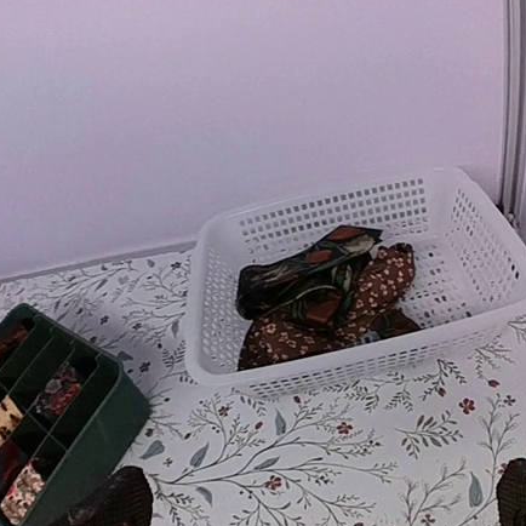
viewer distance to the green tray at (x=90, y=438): 36.0 cm.
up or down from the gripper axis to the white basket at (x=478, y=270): Down.
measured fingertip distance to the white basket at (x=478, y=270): 41.8 cm.
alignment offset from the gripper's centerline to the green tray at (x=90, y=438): 23.6 cm left, 21.6 cm down.
